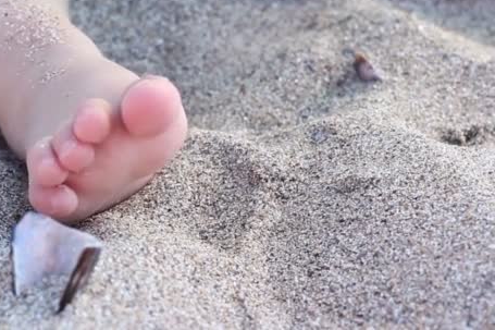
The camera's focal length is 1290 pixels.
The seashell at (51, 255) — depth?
~38.0 cm
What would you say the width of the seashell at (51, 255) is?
~2.6 cm
